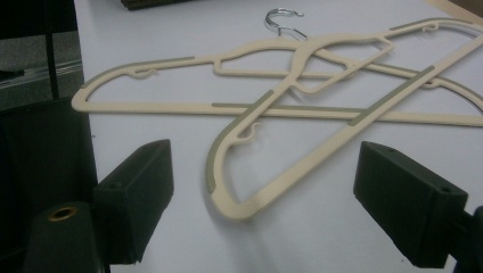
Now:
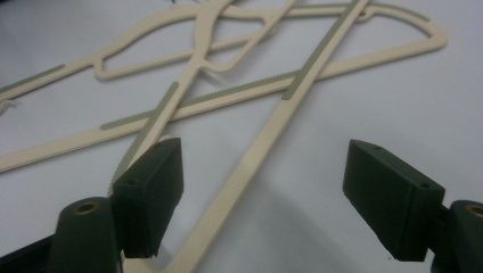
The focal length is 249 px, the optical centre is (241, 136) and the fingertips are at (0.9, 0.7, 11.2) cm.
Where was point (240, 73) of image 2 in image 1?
[319, 98]
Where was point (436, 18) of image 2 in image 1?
out of view
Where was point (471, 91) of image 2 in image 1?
out of view
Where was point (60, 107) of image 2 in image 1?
[186, 84]
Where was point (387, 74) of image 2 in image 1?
[438, 133]
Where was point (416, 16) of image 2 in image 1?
[477, 97]
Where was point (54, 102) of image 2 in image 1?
[182, 79]
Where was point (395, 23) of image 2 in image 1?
[457, 97]
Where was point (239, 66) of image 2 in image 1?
[320, 93]
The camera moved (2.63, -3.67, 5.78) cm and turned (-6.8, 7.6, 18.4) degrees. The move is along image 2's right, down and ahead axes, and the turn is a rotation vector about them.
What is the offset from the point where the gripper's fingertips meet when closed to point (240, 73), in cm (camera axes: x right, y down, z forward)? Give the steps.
In image 1: (319, 98)
Lens distortion: small
With the camera's turn undone = (319, 98) rotated by (6.8, -7.6, -18.4) degrees = (266, 51)
Disparity in x = 266 - 240 = 26 px
Pixels from centre = 266 - 241 = 25 px
Depth = (focal length * move right - pixels from centre * move ahead) / disparity = (249 * 2.63 - 25 * 5.78) / 26 = (654.87 - 144.5) / 26 = 510.37 / 26 = 19.6 cm
Right of the camera = (x - centre x) * depth / focal length = (240 - 241) * 19.6 / 249 = -0.1 cm
Down from the camera = (y - centre y) * depth / focal length = (73 - 136) * 19.6 / 249 = -5.0 cm
From the fingertips = (right, down, depth) - fingertips = (-0.1, -5.0, 19.6) - (0.9, 0.7, 11.2) = (-1.0, -5.7, 8.4) cm
Between the fingers? no
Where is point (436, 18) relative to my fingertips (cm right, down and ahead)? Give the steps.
In image 1: out of view, so can't triangulate
Estimated depth ≈ 22.2 cm
Right of the camera ≈ 17.7 cm
Down from the camera ≈ -10.6 cm
From the fingertips = (right, down, depth) - fingertips = (17.7, -10.6, 22.2) - (0.9, 0.7, 11.2) = (16.8, -11.3, 11.0) cm
Between the fingers? no
